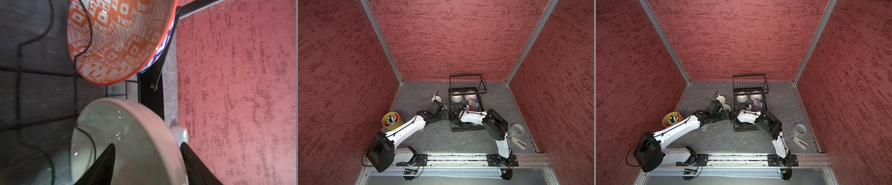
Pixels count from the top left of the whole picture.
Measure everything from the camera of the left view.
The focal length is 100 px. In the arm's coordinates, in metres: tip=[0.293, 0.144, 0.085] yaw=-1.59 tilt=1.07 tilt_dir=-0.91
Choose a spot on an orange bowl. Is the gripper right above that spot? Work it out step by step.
Orange bowl: pixel (120, 40)
Going straight down, the gripper lands at: (95, 134)
Offset right in the image ≈ 0.006 m
Offset up in the image ≈ 0.116 m
Image right, in the arm's axes = (cos(yaw), sin(yaw)) = (cos(-1.59), sin(-1.59)) = (-0.019, -1.000)
Image up, in the arm's axes = (-sin(yaw), cos(yaw)) = (1.000, -0.019)
Move = offset right × image right + offset up × image up = 0.006 × (-0.019, -1.000) + 0.116 × (1.000, -0.019) = (0.116, -0.008) m
Target = tip + move = (0.293, 0.144) + (0.116, -0.008) = (0.409, 0.136) m
Distance to move = √(0.116² + (-0.008)²) = 0.116 m
Lined up (within 0.02 m)? 0.116 ≥ 0.02, so no
